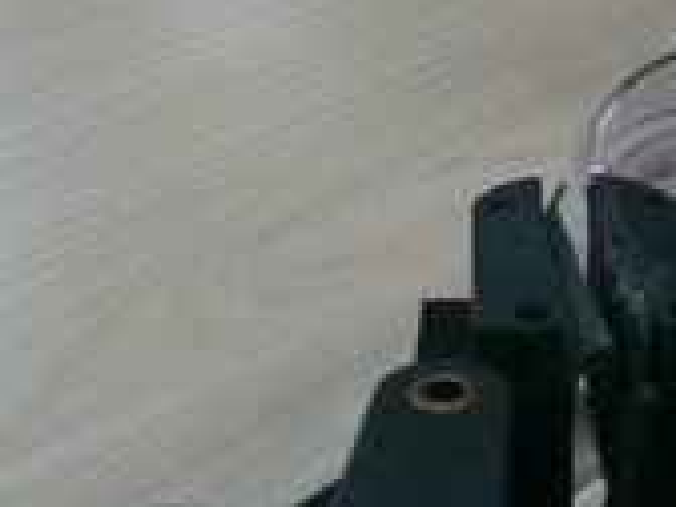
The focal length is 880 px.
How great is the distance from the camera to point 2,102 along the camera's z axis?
0.326 m

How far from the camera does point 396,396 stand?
2.95 inches

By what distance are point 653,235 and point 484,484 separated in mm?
42

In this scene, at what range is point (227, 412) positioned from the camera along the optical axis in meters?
0.231

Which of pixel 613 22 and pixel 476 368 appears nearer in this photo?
pixel 476 368

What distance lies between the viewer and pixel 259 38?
359 mm

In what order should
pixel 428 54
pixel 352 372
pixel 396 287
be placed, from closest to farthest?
pixel 352 372 < pixel 396 287 < pixel 428 54

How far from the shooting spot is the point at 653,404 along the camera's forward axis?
0.078 metres

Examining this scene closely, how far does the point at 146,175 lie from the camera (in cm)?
29.7

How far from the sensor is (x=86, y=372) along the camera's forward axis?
242 mm

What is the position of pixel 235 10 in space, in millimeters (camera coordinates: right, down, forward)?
(-42, -103, 374)

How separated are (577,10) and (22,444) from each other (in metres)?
0.283

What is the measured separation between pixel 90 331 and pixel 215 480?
0.060m

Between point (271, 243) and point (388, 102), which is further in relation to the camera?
point (388, 102)

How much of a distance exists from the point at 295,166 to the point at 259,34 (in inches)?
3.49

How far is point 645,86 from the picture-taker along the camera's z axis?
5.94 inches

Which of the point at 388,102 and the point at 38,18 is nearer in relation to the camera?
the point at 388,102

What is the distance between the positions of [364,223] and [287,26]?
0.408 ft

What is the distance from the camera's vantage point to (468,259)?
26.8 centimetres

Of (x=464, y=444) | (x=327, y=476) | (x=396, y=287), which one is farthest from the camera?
(x=396, y=287)

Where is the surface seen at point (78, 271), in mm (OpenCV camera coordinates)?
(-72, 5, 267)

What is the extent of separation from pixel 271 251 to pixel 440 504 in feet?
0.697

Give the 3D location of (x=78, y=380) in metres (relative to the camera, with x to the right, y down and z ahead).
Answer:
(-0.064, 0.032, 0.240)
